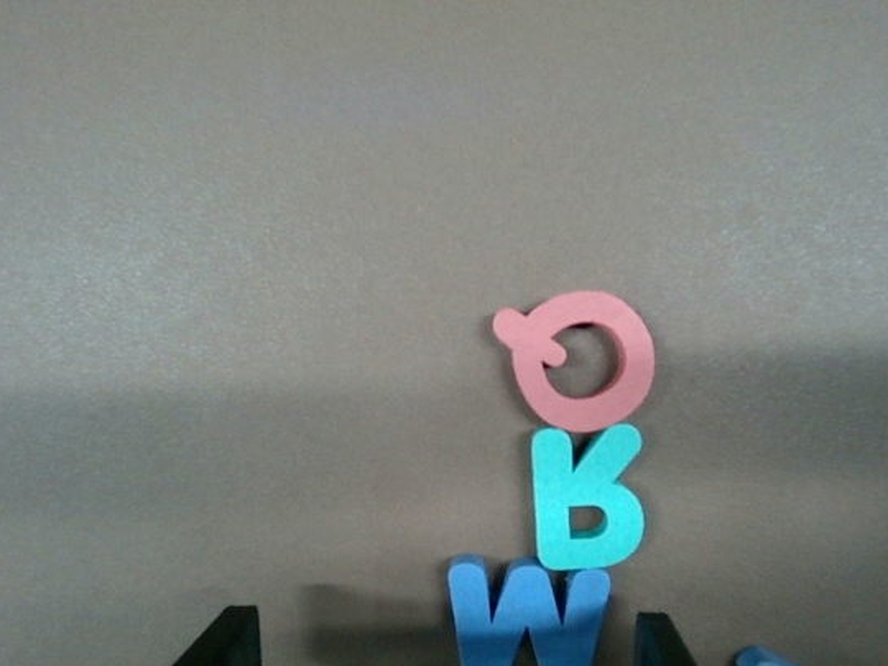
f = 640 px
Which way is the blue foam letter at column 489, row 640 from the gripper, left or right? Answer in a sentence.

With respect to the fingers, the blue foam letter at column 489, row 640 is located on the right.

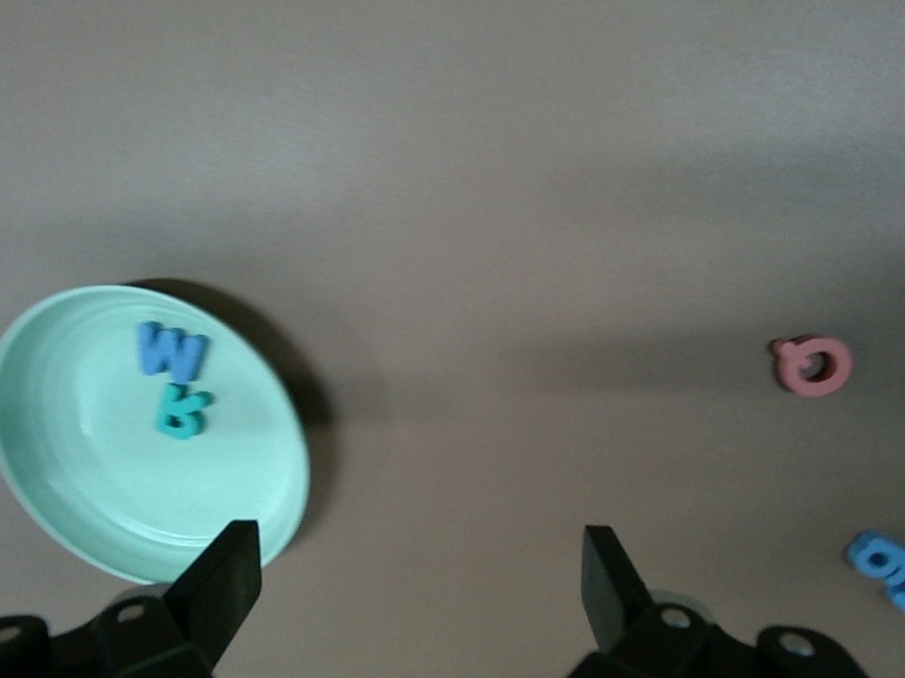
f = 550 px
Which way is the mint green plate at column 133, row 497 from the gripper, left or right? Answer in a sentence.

With respect to the fingers, the mint green plate at column 133, row 497 is located on the left.

